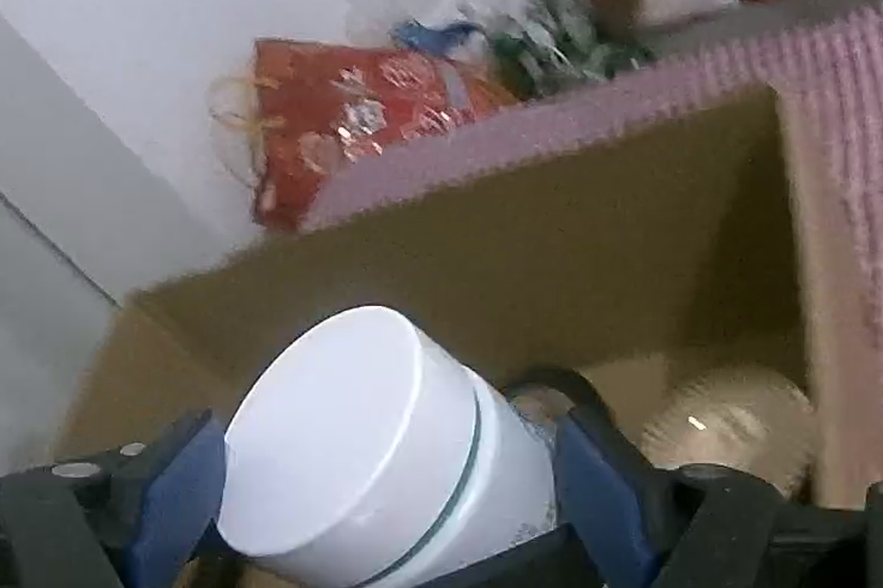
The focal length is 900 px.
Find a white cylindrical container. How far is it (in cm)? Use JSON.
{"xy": [374, 467], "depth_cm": 11.5}
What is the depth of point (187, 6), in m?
1.291
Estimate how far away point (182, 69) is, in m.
1.252
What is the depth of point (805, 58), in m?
0.403
